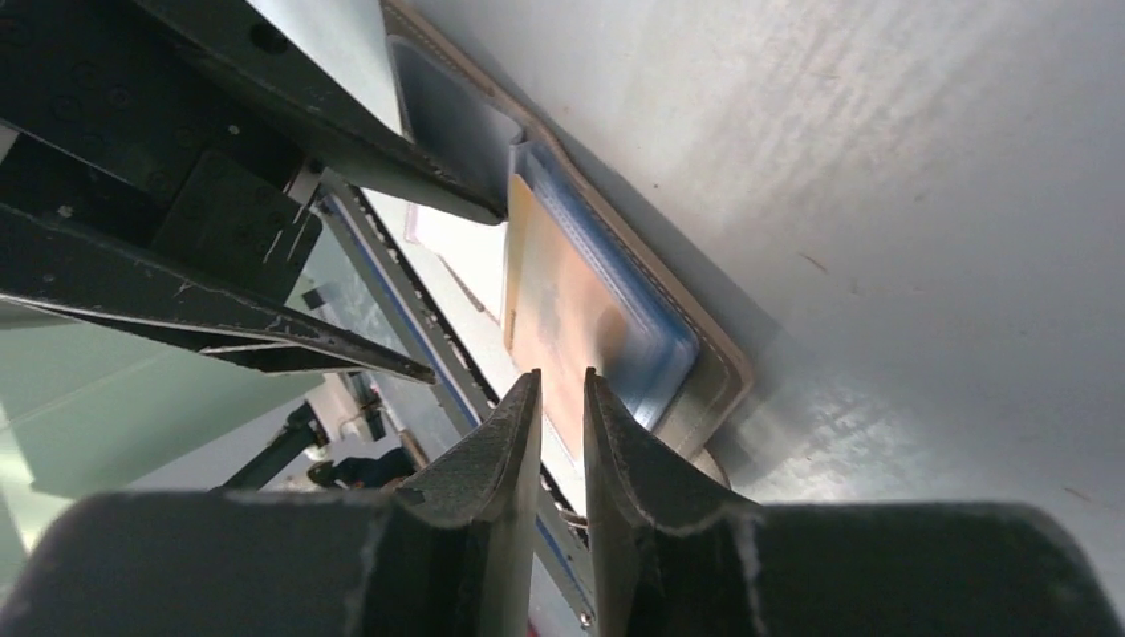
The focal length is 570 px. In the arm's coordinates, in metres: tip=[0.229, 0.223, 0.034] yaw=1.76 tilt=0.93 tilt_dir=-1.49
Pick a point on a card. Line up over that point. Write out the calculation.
Card: pixel (563, 312)
Where the gripper would land: (600, 359)
Offset right in the picture ~ -0.018 m
Offset up in the picture ~ 0.002 m
Picture right, in the arm's axes = (cos(yaw), sin(yaw)) = (cos(1.76), sin(1.76)) = (-0.188, 0.982)
Picture up, in the arm's axes = (-sin(yaw), cos(yaw)) = (-0.982, -0.188)
Move = offset right * picture right + offset up * picture up = -0.018 * (-0.188, 0.982) + 0.002 * (-0.982, -0.188) = (0.001, -0.018) m
Target = tip + move = (0.229, 0.223) + (0.001, -0.018) = (0.230, 0.205) m
Length of the move = sqrt(0.001**2 + (-0.018)**2) = 0.018 m
Lined up to begin with (within 0.02 m)? 0.018 < 0.02, so yes
